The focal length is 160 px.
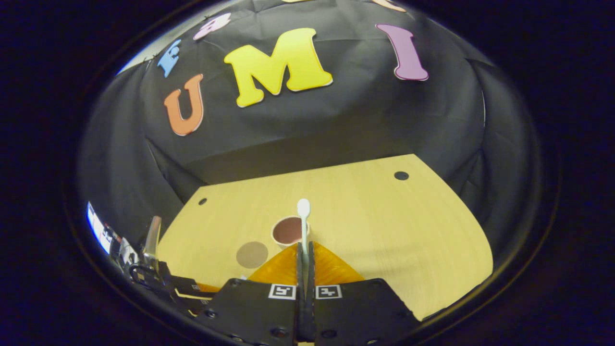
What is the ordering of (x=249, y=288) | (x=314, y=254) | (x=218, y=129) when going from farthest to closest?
(x=218, y=129)
(x=314, y=254)
(x=249, y=288)

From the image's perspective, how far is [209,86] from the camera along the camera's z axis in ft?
1.437

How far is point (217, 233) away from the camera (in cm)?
41.2

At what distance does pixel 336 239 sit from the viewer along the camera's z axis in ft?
1.083

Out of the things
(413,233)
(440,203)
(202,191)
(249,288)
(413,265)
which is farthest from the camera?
(202,191)

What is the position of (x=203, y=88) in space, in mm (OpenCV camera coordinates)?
(-448, -436, 441)

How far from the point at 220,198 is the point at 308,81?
24.57 inches

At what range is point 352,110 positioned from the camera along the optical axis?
460mm

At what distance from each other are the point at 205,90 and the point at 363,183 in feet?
2.492

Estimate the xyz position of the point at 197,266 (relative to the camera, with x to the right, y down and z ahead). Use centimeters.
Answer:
(-32.6, 29.6, 29.3)

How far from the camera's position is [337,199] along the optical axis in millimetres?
449

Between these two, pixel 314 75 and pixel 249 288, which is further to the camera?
pixel 314 75

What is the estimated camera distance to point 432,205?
31.9cm

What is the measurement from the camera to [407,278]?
0.627 feet

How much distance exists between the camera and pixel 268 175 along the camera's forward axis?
0.665 m

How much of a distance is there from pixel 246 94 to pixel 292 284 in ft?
2.017

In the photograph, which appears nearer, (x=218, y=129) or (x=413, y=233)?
(x=413, y=233)

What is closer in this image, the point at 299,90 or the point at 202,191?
the point at 299,90

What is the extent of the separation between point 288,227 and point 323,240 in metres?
0.100

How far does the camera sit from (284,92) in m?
0.454

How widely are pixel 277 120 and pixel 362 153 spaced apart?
1.141 feet

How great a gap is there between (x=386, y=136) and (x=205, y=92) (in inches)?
30.23

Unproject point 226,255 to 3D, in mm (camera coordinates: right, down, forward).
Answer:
(-224, 241, 333)
